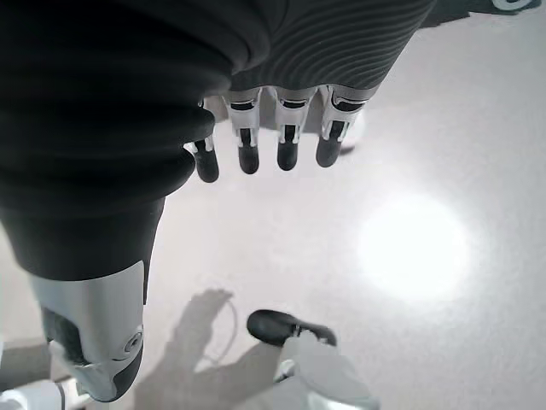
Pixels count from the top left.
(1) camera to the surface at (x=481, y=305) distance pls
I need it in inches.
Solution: 19.8 in
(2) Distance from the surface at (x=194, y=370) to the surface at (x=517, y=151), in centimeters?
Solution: 91.7 cm
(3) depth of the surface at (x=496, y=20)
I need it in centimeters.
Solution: 71.8 cm
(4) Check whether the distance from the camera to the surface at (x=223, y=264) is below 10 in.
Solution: no
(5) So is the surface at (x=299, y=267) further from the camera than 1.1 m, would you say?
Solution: no
